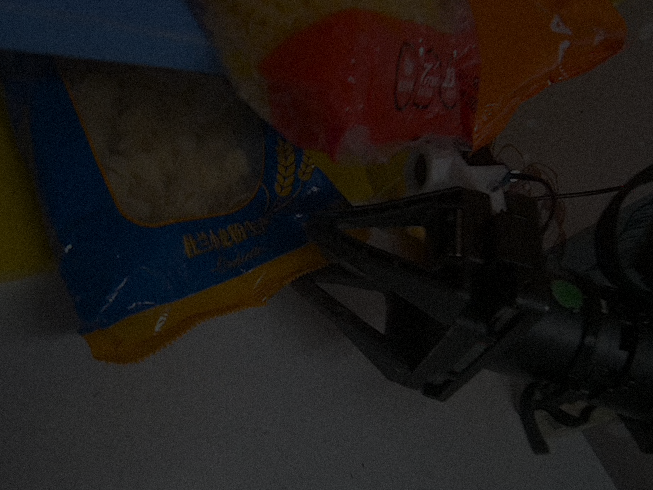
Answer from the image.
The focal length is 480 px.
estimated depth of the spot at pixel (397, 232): 25.9cm
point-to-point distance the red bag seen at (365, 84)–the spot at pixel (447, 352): 13.7cm
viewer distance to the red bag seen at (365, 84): 14.4cm
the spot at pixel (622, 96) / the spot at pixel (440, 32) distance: 45.3cm
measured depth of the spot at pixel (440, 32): 20.1cm
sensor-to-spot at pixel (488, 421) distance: 43.8cm
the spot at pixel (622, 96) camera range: 56.5cm
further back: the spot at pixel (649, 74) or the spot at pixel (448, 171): the spot at pixel (649, 74)
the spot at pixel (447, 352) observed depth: 23.7cm
